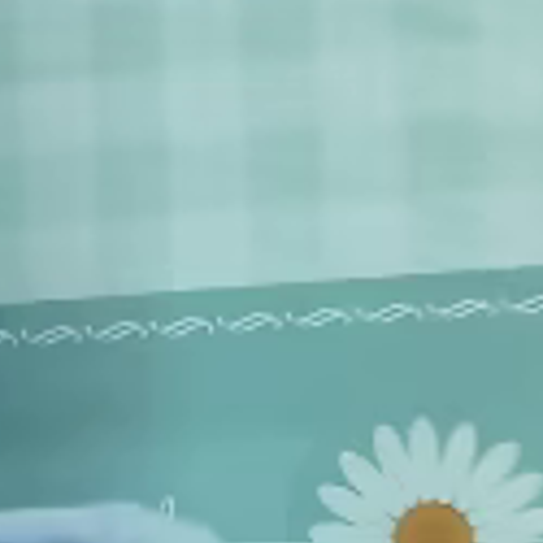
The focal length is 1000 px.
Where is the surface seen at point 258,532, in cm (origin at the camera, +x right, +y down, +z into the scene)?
(-0.6, 13.5, 50.8)

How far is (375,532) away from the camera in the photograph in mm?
508

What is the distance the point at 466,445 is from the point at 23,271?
25.3 cm

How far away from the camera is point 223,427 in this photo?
52.0cm

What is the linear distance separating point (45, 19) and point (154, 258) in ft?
0.51

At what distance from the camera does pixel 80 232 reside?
21.50 inches

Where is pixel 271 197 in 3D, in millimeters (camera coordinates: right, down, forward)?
(0, -39, 547)

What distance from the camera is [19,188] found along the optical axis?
1.812 ft

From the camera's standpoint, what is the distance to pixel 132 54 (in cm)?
56.9

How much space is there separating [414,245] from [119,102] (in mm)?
180

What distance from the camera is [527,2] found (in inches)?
22.31

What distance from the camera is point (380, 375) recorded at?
1.725 ft

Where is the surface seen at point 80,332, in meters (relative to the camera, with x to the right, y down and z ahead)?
(-0.103, 0.032, 0.533)

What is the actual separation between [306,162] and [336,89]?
43 mm

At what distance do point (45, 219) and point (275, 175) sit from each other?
128 millimetres

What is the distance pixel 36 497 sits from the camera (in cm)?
51.2

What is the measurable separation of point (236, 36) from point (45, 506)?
27.7cm

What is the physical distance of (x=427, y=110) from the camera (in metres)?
0.56
